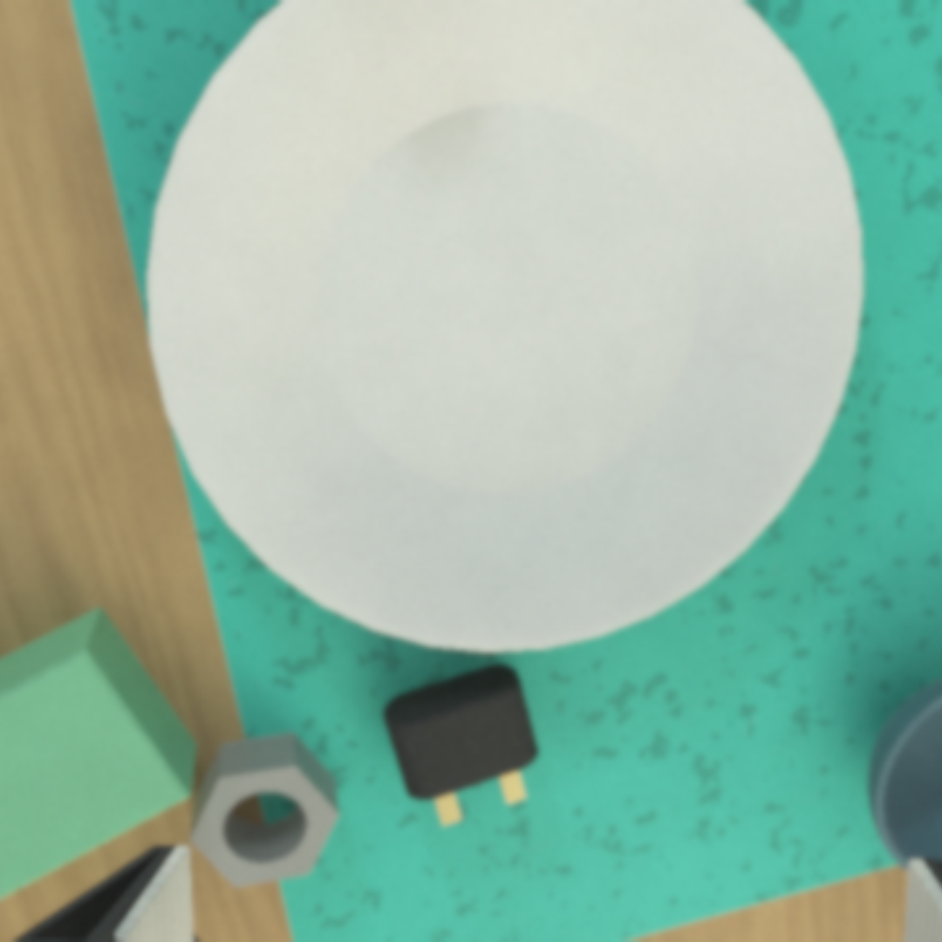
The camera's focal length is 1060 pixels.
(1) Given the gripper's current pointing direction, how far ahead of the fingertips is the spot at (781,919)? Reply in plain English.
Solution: Around 231 millimeters to go.
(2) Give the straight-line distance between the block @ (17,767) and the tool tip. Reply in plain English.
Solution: That's about 192 millimeters.
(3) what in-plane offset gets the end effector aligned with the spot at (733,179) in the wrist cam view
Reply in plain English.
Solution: Shift 54 millimeters to the right and 127 millimeters up.
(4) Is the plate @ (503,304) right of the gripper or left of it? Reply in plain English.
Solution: Left, that's it.
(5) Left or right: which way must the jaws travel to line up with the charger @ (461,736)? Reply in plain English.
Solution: It's left for the charger @ (461,736).
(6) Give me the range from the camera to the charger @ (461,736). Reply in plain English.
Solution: 328 millimeters or so.
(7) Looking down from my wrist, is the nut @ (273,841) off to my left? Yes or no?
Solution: Yes.
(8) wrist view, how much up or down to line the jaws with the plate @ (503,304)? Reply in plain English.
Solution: Move 91 millimeters up.
